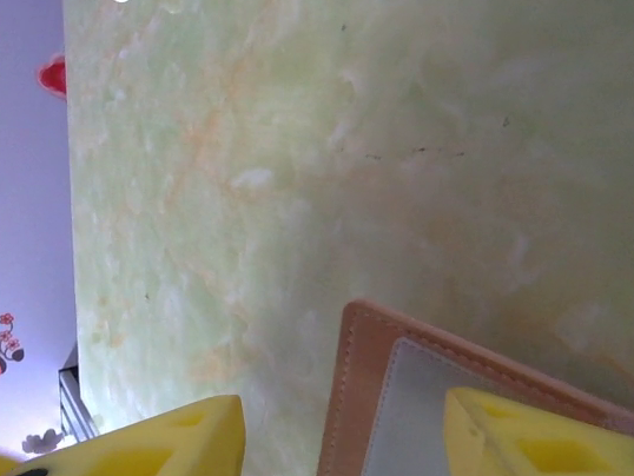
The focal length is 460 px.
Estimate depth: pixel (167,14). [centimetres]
22.7 cm
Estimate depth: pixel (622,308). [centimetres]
8.5 cm
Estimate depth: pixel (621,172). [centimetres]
8.3 cm
